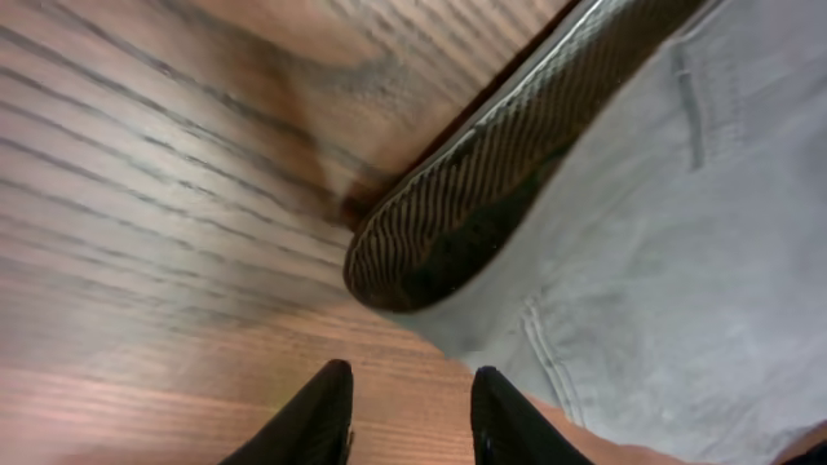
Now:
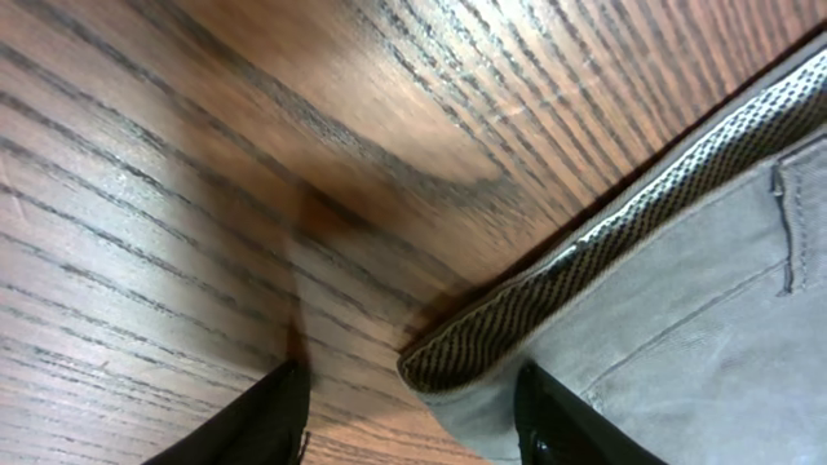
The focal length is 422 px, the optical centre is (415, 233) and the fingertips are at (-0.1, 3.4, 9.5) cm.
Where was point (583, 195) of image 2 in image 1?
[479, 72]
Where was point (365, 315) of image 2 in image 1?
[281, 207]
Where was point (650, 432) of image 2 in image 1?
[580, 313]
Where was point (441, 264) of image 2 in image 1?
[343, 151]
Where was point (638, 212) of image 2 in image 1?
[534, 91]
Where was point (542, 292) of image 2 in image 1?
[449, 177]
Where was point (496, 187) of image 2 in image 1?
[383, 69]
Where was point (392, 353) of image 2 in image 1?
[320, 243]
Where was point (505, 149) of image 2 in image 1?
[384, 25]
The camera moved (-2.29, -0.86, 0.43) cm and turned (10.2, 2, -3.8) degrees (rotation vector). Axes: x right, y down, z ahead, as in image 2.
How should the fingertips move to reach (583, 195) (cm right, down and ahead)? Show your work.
Same point in image 1: (479, 72)
Lens distortion: small
Without the rotation = (479, 72) rotated by (-10.2, -2, 3.8) degrees = (469, 158)
Disparity in x = 469 - 583 = -114 px
Pixels from centre = 469 - 415 = 54 px
Depth = (focal length × move right - pixels from centre × move ahead) / disparity = (422 × (-2.29) - 54 × 0.43) / (-114) = (-966.38 - 23.22) / (-114) = -989.6 / (-114) = 8.7 cm
Right of the camera = (x - centre x) × depth / focal length = (583 - 415) × 8.7 / 422 = 3.5 cm
Down from the camera = (y - centre y) × depth / focal length = (195 - 233) × 8.7 / 422 = -0.8 cm
From the fingertips = (right, down, depth) - fingertips = (3.5, -0.8, 8.7) - (-0.1, 3.4, 9.5) = (3.6, -4.2, -0.8) cm
Between the fingers? no
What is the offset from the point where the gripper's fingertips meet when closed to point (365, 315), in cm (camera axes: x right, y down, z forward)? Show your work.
Same point in image 1: (281, 207)
Lens distortion: small
Without the rotation = (281, 207) rotated by (-10.2, -2, 3.8) degrees = (264, 273)
Disparity in x = 264 - 365 = -101 px
Pixels from centre = 264 - 415 = -151 px
Depth = (focal length × move right - pixels from centre × move ahead) / disparity = (422 × (-2.29) - (-151) × 0.43) / (-101) = (-966.38 - (-64.93)) / (-101) = -901.45 / (-101) = 8.9 cm
Right of the camera = (x - centre x) × depth / focal length = (365 - 415) × 8.9 / 422 = -1.1 cm
Down from the camera = (y - centre y) × depth / focal length = (315 - 233) × 8.9 / 422 = 1.7 cm
From the fingertips = (right, down, depth) - fingertips = (-1.1, 1.7, 8.9) - (-0.1, 3.4, 9.5) = (-1.0, -1.7, -0.6) cm
Between the fingers? maybe
